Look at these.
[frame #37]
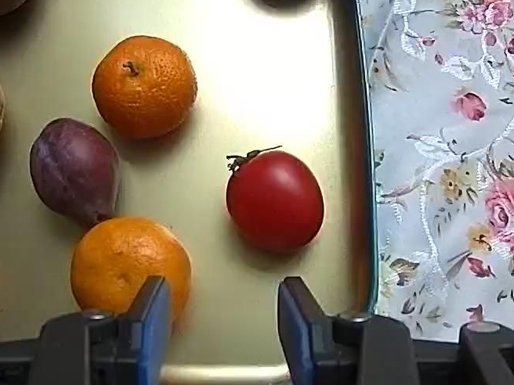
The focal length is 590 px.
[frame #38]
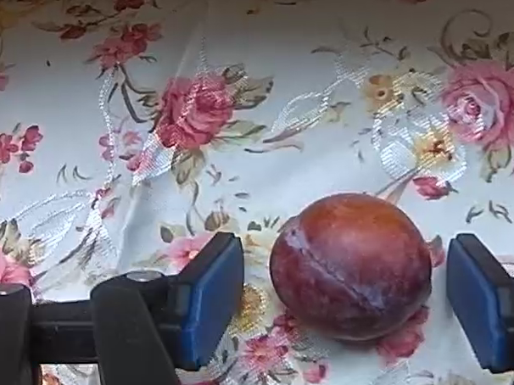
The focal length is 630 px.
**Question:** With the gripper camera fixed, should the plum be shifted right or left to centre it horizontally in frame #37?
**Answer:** Right.

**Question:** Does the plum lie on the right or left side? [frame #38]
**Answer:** Right.

